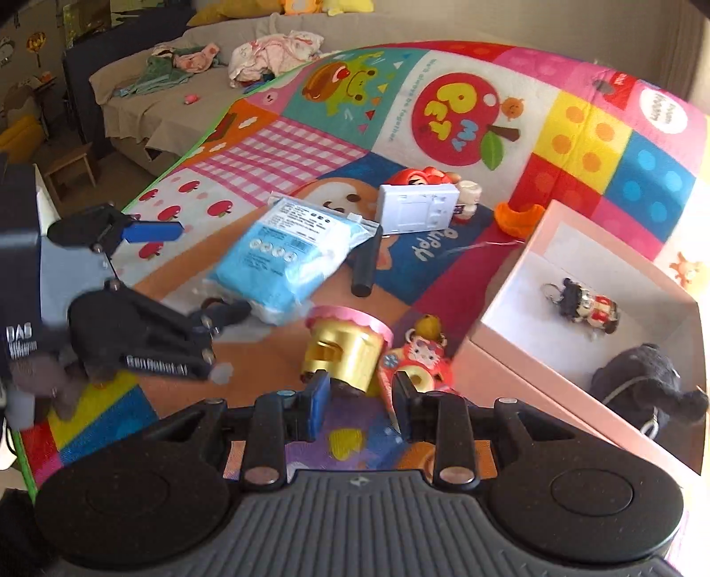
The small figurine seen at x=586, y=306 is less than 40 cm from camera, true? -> yep
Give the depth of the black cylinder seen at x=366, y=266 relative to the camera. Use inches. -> Roughly 10.5 in from the viewpoint.
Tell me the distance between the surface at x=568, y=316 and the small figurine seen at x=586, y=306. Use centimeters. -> Approximately 2.1 cm.
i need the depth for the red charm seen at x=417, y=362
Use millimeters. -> 200 mm.
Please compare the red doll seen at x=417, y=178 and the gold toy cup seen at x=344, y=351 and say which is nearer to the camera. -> That would be the gold toy cup.
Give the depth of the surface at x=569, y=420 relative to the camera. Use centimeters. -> About 15.1 cm.
